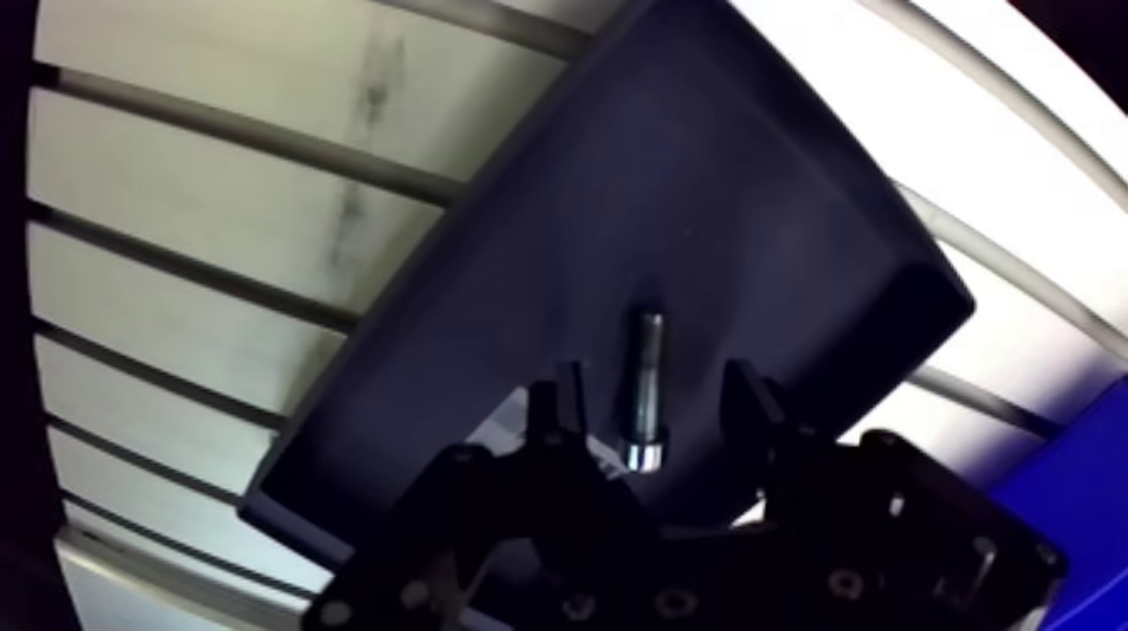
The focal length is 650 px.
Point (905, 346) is 24 millimetres above the table.
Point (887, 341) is 19 millimetres above the table.
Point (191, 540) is 0 millimetres above the table.
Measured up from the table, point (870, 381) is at 25 millimetres.
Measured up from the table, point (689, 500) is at 16 millimetres.
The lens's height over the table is 168 millimetres.
